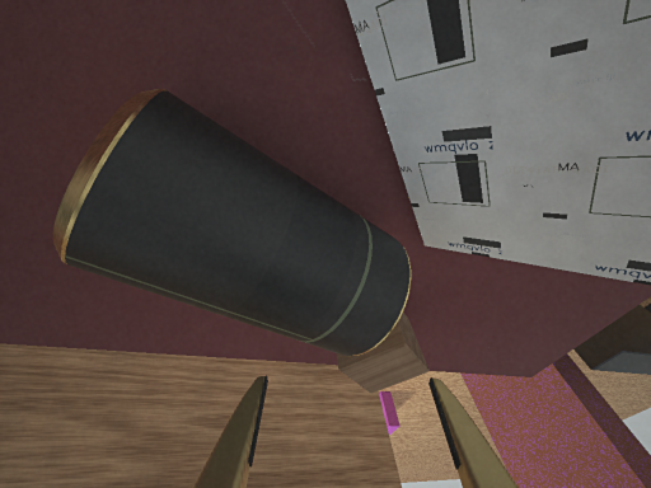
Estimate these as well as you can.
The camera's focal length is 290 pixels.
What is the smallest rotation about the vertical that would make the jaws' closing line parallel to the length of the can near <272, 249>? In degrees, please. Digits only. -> 38
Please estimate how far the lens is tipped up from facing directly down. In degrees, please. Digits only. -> 40
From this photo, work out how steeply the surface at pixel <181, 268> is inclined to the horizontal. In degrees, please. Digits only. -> 5
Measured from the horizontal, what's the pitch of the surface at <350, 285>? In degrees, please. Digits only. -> 36
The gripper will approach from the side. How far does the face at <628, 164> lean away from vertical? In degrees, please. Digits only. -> 45
